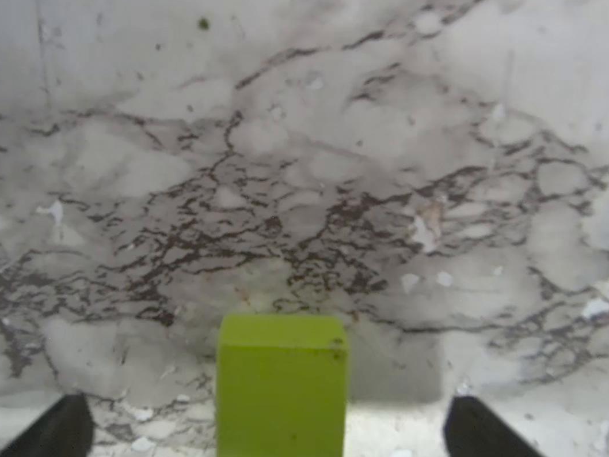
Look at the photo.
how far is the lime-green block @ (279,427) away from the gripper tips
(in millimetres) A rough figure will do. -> 8 mm
